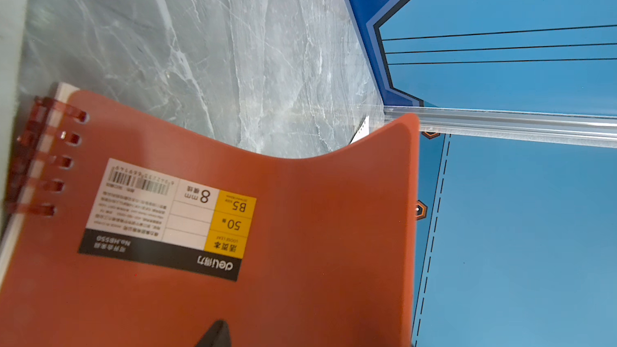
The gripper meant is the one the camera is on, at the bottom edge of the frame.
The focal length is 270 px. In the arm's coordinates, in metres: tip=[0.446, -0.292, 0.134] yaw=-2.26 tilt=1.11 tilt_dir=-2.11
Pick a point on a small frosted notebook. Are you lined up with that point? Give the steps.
Small frosted notebook: pixel (168, 232)
Spot straight below the gripper: (173, 277)
Offset right in the image ~ 0.006 m
Offset up in the image ~ 0.016 m
Image right, in the arm's axes = (cos(yaw), sin(yaw)) = (cos(-2.26), sin(-2.26)) = (-0.636, -0.772)
Image up, in the arm's axes = (-sin(yaw), cos(yaw)) = (0.772, -0.636)
Move = offset right * image right + offset up * image up = 0.006 * (-0.636, -0.772) + 0.016 * (0.772, -0.636) = (0.009, -0.015) m
Goal = tip + move = (0.446, -0.292) + (0.009, -0.015) = (0.455, -0.307) m
Distance to move = sqrt(0.009**2 + (-0.015)**2) = 0.017 m
Lined up (within 0.02 m)? 0.017 < 0.02, so yes
